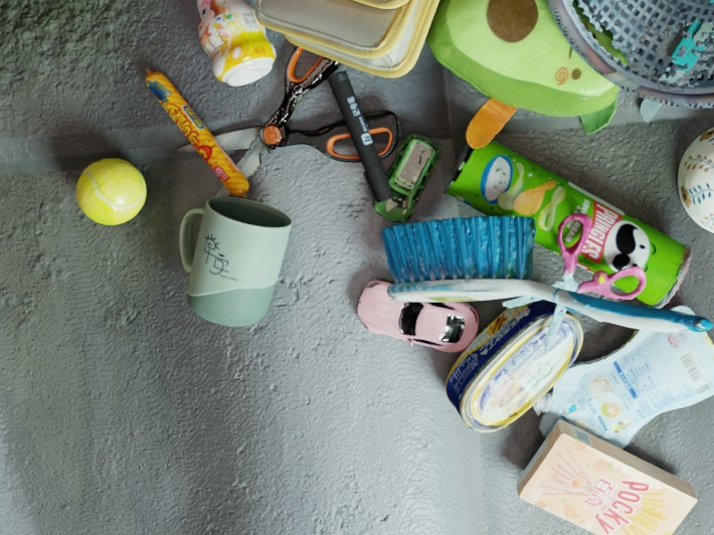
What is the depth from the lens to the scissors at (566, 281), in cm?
84.9
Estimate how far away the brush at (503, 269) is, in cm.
81.6
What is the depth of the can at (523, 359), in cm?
89.7
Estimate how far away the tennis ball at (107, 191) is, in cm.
89.9
